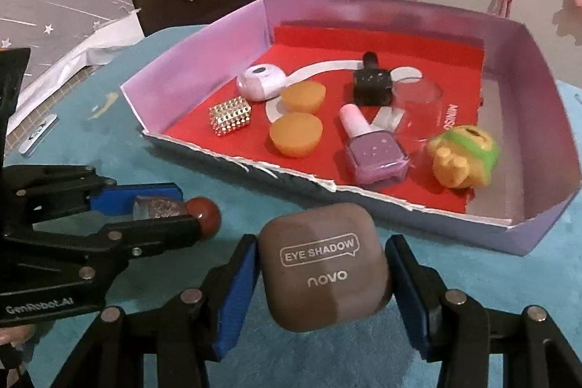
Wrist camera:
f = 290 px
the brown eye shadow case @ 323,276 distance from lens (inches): 4
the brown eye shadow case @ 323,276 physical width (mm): 47
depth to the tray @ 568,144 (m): 0.11
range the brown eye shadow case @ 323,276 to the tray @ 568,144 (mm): 133
